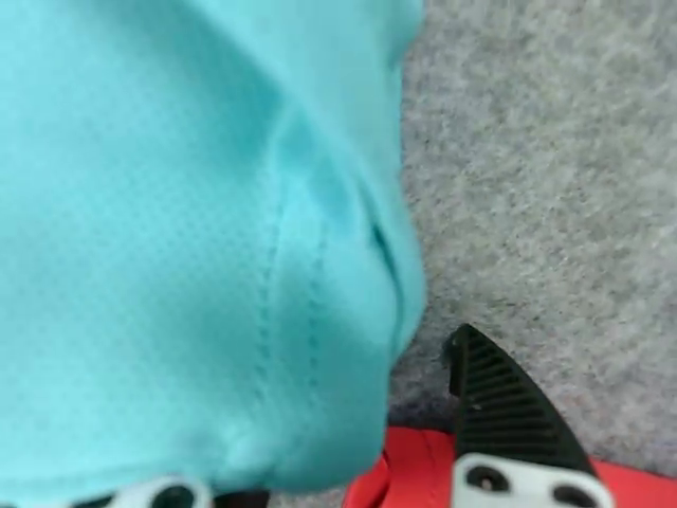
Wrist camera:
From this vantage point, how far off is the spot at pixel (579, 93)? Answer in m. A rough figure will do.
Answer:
I'd estimate 0.10 meters.
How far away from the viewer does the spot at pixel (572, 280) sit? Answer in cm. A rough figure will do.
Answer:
The camera is 12 centimeters from the spot at pixel (572, 280).
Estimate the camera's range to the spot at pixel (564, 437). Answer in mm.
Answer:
The depth is 81 millimeters.
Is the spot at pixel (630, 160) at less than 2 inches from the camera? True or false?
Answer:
false
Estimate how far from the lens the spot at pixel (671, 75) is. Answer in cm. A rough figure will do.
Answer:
10 centimeters.
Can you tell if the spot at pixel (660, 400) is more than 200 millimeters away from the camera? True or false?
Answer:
false
